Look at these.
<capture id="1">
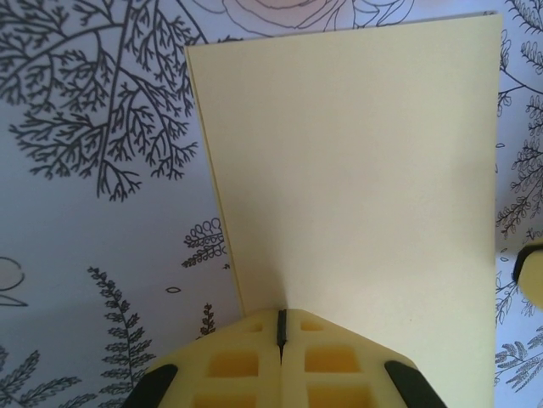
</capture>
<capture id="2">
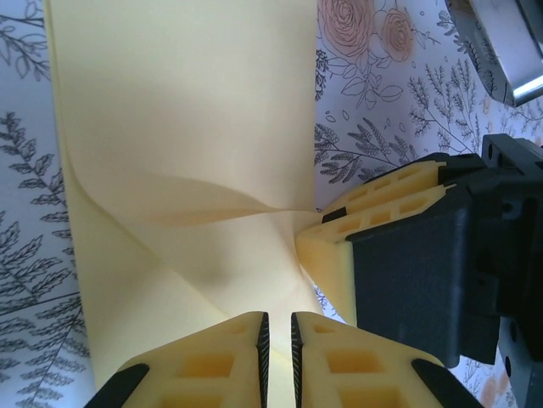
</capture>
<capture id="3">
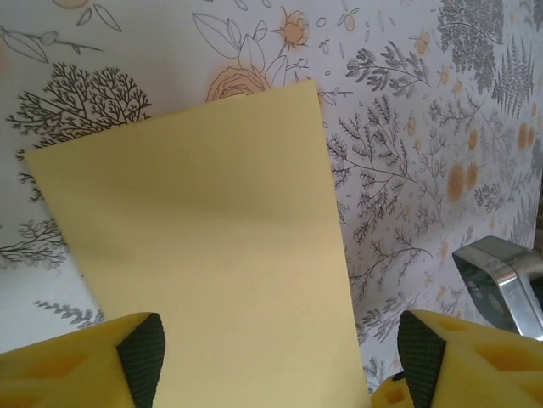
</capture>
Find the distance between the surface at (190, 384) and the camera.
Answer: 144 mm
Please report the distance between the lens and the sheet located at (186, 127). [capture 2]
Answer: 112 mm
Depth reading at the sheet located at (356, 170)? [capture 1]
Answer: 92 mm
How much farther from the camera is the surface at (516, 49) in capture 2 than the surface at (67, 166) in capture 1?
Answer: 24 mm
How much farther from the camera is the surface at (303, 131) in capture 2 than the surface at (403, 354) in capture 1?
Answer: 21 mm
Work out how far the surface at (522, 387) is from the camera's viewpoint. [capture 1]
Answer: 168 mm
